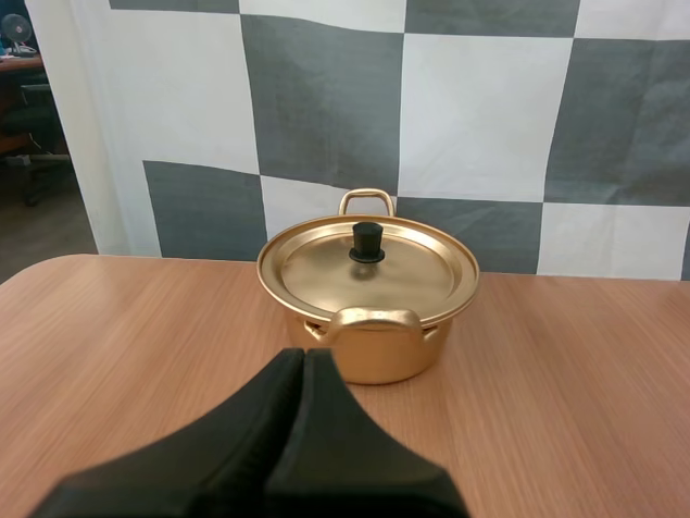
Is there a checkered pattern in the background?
Yes, grey and white checks
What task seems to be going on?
Probably reaching for the pot or its lid
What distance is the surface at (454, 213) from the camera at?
445 millimetres
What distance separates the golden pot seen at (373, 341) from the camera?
278 millimetres
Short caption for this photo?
Gold lidded pot on a wooden table
